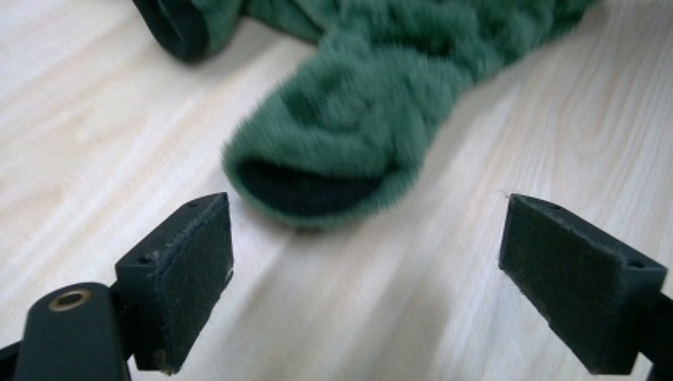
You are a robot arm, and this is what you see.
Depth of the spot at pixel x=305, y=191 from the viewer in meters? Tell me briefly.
From the lens, the spot at pixel x=305, y=191 is about 0.120 m away.
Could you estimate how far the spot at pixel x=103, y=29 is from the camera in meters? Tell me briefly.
From the lens, the spot at pixel x=103, y=29 is about 0.169 m away.
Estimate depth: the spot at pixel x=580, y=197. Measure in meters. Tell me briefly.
The spot at pixel x=580, y=197 sits 0.141 m from the camera.
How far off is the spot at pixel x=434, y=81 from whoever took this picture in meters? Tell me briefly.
The spot at pixel x=434, y=81 has a depth from the camera of 0.140 m.
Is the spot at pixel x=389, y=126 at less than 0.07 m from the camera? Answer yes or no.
No
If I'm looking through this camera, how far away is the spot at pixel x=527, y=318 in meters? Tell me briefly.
Along the camera's viewing axis, the spot at pixel x=527, y=318 is 0.119 m out.
